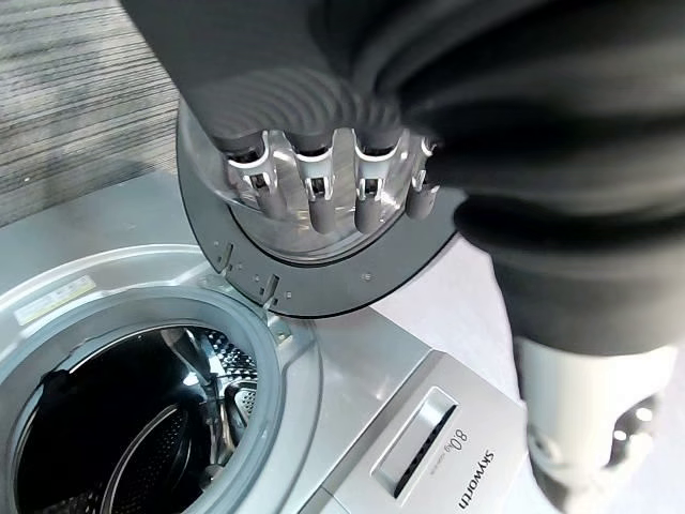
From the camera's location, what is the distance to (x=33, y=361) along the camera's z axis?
0.38 meters

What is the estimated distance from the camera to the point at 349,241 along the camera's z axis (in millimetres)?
327

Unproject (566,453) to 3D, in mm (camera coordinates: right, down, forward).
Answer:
(44, 36, 69)

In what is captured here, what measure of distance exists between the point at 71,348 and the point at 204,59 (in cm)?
48.0

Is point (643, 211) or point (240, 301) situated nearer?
point (643, 211)

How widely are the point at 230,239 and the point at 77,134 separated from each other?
307 mm

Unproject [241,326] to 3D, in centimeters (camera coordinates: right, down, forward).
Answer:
(-13.3, 6.0, 40.8)

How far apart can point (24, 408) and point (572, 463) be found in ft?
1.71

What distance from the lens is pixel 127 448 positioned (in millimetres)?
646

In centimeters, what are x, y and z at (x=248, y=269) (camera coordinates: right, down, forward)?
(-12.0, -0.9, 39.4)

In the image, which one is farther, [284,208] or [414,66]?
[284,208]

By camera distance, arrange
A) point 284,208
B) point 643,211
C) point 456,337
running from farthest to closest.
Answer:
1. point 456,337
2. point 284,208
3. point 643,211

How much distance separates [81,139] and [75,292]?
0.770 feet

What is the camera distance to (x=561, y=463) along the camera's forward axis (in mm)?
70

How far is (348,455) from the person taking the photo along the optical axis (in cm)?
32.3

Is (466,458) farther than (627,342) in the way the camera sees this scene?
Yes

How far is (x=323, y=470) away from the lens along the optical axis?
1.033 feet

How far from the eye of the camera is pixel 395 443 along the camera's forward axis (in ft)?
1.09

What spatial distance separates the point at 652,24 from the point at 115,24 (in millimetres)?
616

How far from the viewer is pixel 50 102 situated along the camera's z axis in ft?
1.45

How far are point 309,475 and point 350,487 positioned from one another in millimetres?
39

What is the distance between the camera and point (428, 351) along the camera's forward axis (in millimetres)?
400

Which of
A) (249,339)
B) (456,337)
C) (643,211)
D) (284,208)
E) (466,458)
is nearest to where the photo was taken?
(643,211)
